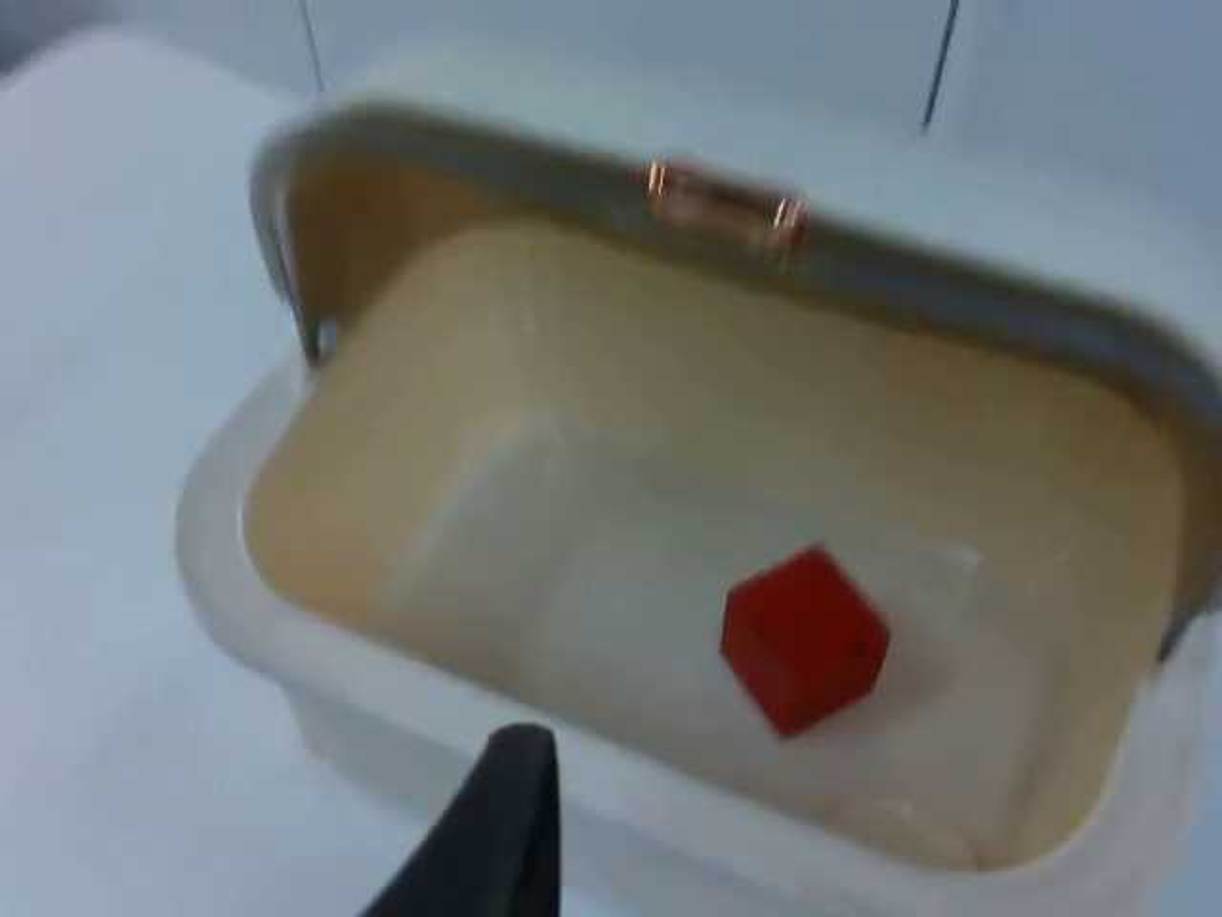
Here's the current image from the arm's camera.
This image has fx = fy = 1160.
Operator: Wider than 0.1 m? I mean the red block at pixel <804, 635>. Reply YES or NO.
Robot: NO
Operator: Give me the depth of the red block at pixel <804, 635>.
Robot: I'd say 47.1 cm.
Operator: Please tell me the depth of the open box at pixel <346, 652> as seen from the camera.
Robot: The camera is 38.3 cm from the open box at pixel <346, 652>.
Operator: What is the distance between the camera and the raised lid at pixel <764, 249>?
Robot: Close to 31.7 cm.
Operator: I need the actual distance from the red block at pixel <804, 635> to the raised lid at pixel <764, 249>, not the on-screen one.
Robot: Roughly 20.1 cm.
